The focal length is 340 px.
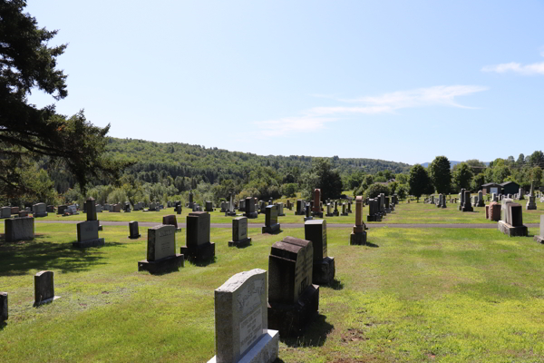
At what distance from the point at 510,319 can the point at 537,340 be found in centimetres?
93

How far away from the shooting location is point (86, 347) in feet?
19.3

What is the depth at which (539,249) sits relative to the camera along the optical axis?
12.9m

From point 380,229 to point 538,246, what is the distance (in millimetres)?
7837

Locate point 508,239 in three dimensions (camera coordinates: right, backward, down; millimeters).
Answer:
(10498, -15180, 2559)

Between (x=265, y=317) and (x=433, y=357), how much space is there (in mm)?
2782

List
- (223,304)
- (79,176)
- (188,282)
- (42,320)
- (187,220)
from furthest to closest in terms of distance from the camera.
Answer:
(79,176)
(187,220)
(188,282)
(42,320)
(223,304)

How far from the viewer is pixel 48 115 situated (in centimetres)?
1689

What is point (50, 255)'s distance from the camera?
49.2 feet

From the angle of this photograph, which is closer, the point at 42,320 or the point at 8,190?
the point at 42,320

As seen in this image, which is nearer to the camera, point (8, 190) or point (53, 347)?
point (53, 347)

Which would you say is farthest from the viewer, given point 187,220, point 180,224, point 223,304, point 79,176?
point 180,224

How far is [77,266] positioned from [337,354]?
440 inches

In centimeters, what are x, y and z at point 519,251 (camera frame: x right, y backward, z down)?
(919, -1270, 261)

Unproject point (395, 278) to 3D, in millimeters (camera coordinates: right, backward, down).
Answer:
(3601, -9938, 2810)

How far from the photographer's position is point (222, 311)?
4375 mm

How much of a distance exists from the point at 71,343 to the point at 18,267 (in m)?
8.96

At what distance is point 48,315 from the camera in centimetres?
745

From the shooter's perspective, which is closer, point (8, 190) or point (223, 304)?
point (223, 304)

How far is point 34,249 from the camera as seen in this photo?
16.6 meters

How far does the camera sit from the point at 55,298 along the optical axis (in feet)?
28.0

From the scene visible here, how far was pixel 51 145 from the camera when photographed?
682 inches

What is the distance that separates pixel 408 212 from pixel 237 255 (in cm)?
2352
